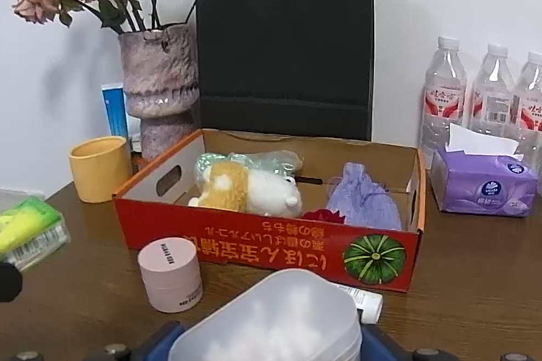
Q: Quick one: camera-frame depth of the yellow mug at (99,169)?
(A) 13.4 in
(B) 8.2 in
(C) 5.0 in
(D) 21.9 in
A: D
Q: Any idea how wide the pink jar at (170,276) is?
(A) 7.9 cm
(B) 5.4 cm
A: B
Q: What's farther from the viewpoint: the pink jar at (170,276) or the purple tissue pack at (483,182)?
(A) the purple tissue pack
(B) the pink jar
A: A
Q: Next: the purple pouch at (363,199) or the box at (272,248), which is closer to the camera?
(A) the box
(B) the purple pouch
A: A
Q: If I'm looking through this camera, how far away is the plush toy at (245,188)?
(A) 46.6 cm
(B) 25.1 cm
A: A
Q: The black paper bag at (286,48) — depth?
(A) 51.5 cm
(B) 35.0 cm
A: A
